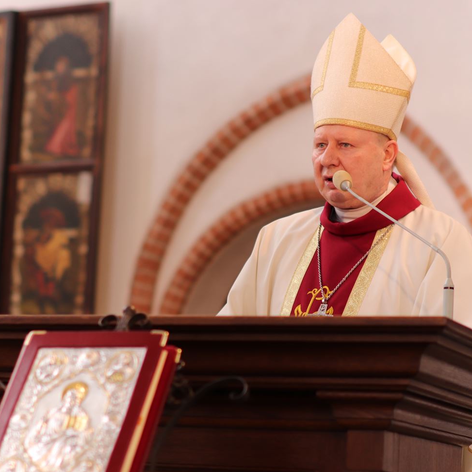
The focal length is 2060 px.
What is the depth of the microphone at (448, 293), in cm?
419.1
